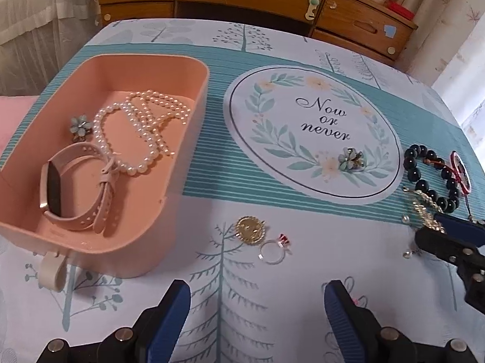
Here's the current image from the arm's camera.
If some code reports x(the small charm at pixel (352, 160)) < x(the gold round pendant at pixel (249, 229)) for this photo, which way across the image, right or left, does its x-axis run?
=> left
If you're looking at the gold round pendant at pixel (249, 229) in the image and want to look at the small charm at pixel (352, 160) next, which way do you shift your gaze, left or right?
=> right
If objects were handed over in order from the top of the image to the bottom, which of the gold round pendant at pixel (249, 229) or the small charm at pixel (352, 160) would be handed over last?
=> the gold round pendant
